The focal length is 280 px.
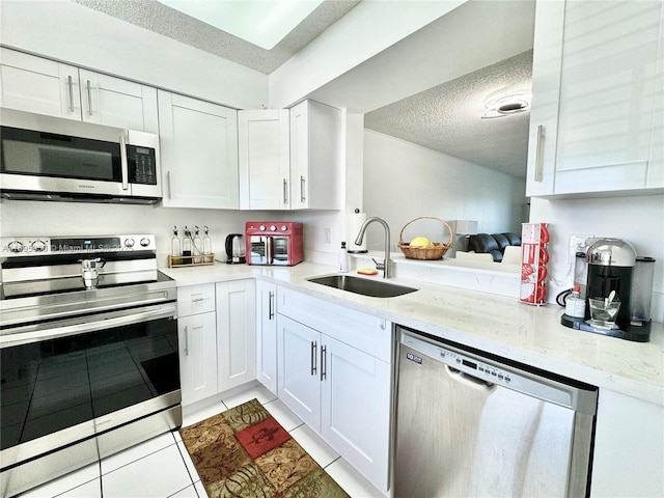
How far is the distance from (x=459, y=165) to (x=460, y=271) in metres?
4.13

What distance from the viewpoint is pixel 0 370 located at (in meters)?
1.17

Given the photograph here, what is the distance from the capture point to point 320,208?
2123 millimetres

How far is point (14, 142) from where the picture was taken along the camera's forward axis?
1.40 metres

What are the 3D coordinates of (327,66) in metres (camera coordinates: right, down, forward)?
(-0.03, -1.12, 1.73)

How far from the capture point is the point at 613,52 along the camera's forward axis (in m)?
0.86

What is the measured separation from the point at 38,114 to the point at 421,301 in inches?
83.8

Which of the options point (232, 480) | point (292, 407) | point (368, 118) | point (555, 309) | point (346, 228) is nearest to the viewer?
point (555, 309)

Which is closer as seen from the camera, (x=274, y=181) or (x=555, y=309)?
(x=555, y=309)

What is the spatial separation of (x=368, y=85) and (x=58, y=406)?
2.36 metres

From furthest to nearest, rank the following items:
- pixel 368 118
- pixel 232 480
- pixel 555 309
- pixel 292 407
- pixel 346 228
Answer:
pixel 368 118 → pixel 346 228 → pixel 292 407 → pixel 232 480 → pixel 555 309

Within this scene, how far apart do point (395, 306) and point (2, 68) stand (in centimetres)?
227

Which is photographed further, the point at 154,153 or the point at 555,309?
the point at 154,153

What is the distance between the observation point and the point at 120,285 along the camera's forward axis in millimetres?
1517

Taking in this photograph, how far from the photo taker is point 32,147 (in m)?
1.45

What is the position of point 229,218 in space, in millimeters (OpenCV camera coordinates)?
(-912, -273, 2512)

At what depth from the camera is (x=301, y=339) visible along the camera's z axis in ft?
5.23

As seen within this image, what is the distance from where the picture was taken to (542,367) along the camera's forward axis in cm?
74

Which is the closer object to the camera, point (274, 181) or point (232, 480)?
point (232, 480)

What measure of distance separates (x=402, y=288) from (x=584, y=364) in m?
0.97

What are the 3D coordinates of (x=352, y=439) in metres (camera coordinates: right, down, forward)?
(0.09, 0.89, 1.31)

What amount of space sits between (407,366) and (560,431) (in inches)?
18.4

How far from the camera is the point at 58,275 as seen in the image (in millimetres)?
1568
